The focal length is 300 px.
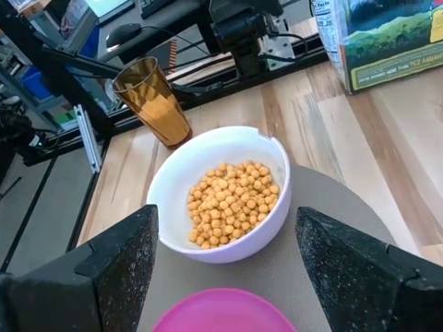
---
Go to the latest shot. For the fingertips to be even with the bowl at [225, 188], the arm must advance 27.0 cm.
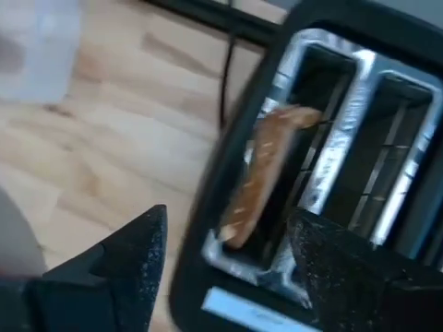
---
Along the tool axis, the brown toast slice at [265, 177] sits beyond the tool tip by 6.9 cm.
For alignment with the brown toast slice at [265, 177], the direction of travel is right.
